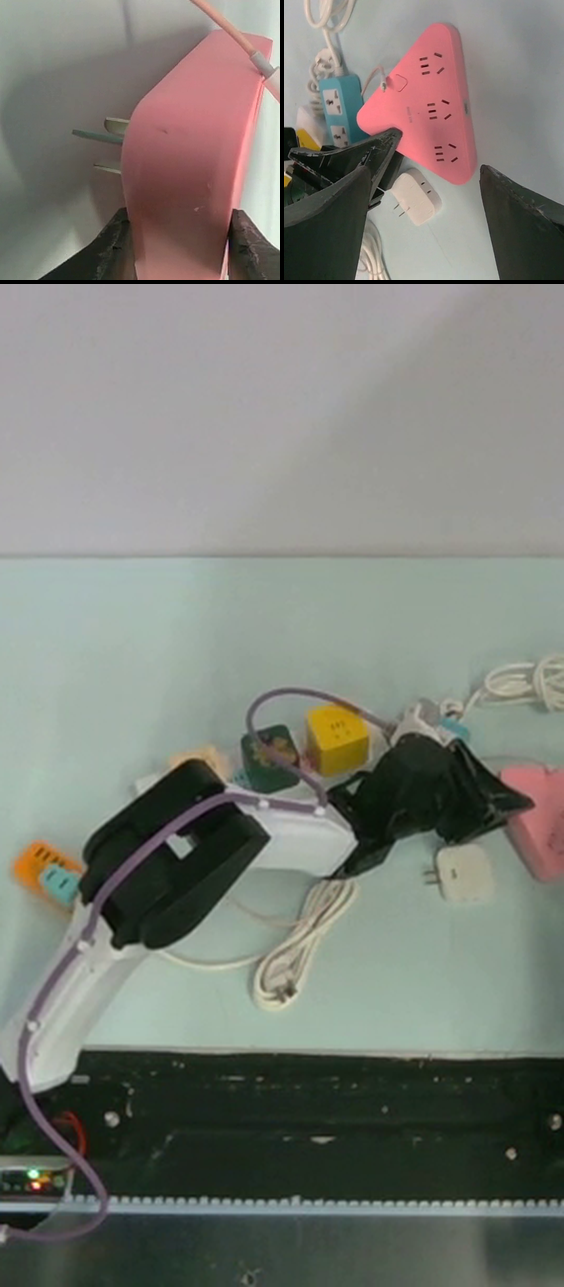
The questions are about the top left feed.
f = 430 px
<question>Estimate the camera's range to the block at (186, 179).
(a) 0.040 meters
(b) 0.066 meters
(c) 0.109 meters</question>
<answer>c</answer>
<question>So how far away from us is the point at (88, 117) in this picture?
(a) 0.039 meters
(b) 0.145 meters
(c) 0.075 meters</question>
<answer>b</answer>
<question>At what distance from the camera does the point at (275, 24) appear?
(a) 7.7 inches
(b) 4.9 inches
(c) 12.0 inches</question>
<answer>c</answer>
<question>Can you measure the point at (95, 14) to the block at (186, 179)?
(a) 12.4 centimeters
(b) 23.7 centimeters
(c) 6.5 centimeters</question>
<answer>c</answer>
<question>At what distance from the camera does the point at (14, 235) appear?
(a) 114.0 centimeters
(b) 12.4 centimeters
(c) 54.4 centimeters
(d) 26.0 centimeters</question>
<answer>b</answer>
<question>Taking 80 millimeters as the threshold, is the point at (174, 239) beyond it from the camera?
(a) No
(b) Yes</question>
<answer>b</answer>
